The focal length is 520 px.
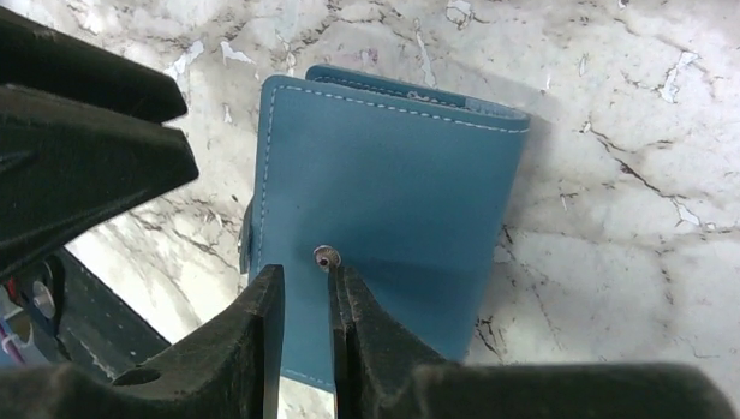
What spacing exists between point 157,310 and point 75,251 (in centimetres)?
9.2

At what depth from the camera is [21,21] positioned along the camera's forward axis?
117 mm

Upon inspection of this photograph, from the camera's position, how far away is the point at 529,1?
14.2cm

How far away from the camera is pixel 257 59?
200 millimetres

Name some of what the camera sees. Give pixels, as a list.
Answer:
- metal snap stud [326,257]

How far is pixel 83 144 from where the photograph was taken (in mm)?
110

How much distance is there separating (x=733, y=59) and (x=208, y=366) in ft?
0.420

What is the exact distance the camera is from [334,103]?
5.65 inches

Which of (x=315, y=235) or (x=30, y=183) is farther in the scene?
(x=315, y=235)

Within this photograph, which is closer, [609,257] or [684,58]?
[684,58]

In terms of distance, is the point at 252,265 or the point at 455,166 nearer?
the point at 455,166

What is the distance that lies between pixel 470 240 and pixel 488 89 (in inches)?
1.74

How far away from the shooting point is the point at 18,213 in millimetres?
114

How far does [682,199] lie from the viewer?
0.134m

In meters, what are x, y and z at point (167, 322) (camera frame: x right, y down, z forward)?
(-0.116, 0.065, 0.290)

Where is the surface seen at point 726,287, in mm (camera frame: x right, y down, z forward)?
(87, 19, 134)

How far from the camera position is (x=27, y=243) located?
4.65 inches

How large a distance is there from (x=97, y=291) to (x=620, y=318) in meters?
0.310
